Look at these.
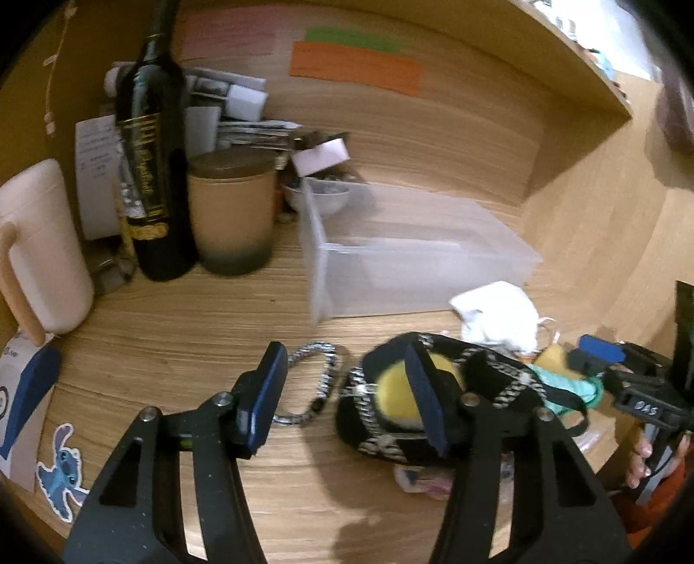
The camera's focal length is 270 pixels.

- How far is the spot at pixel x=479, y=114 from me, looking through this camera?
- 37.4 cm.
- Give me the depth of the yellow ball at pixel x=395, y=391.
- 13.9 cm.
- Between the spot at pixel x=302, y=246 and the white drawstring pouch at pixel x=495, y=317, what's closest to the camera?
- The white drawstring pouch at pixel x=495, y=317.
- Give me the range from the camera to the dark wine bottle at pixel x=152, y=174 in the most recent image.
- 16.4 cm.
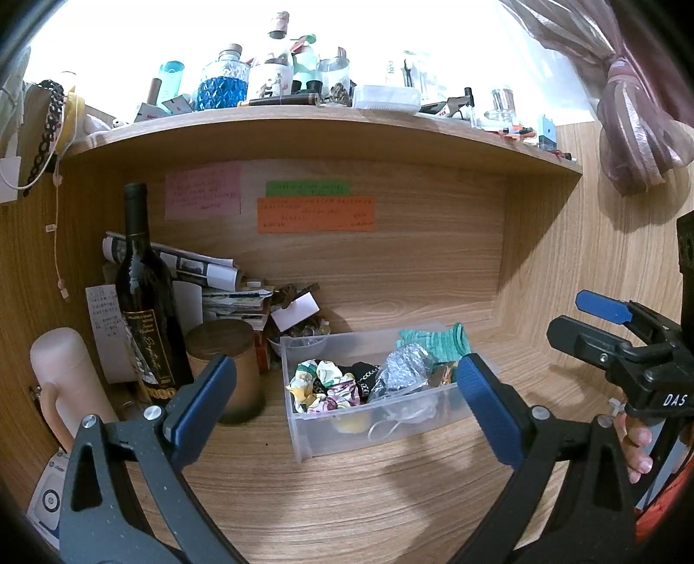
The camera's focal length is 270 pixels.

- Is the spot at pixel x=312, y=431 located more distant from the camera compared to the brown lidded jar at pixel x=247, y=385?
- No.
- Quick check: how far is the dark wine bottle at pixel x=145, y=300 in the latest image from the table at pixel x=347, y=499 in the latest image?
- 28.1 cm.
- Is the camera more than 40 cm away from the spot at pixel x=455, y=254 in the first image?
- No.
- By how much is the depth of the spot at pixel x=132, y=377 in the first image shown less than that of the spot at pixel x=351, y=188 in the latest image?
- 30.4 cm.
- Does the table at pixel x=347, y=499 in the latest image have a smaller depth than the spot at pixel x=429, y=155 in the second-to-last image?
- Yes.
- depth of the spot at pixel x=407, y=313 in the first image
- 25.1 cm.
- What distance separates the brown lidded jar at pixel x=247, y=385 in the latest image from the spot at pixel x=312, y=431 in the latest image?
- 10.2 cm.
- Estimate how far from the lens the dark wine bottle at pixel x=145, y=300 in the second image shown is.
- 21.5 cm.
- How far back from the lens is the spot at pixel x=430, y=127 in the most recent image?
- 23.3 cm.
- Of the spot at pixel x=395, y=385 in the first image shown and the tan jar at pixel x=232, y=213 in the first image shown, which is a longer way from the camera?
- The tan jar at pixel x=232, y=213 in the first image shown.
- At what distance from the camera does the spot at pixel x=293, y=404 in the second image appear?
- 23.3 cm.
